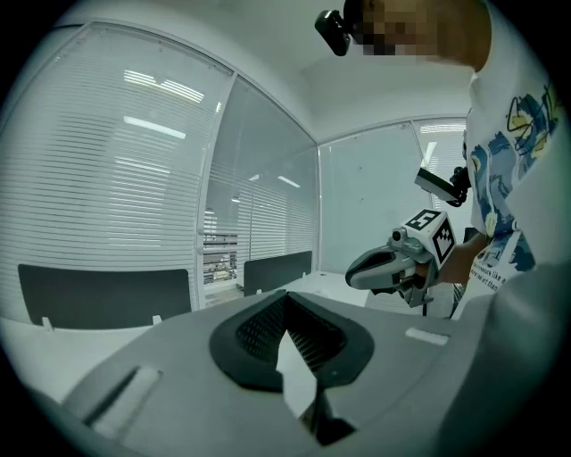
Prompt: I'm trying to tell which is farther from the camera, the point at x=274, y=207 or the point at x=234, y=129.
Response: the point at x=274, y=207

Prompt: Can you see whether the point at x=392, y=149 or the point at x=387, y=253 is farther from the camera?
Response: the point at x=392, y=149

Prompt: At what distance from the camera does the point at x=409, y=189 appear?
Response: 97 cm

Prompt: what's the real distance the point at x=392, y=149 to the point at x=300, y=165
Response: 99 cm

Prompt: From the camera, how far is the point at x=300, y=165?
Response: 130 cm

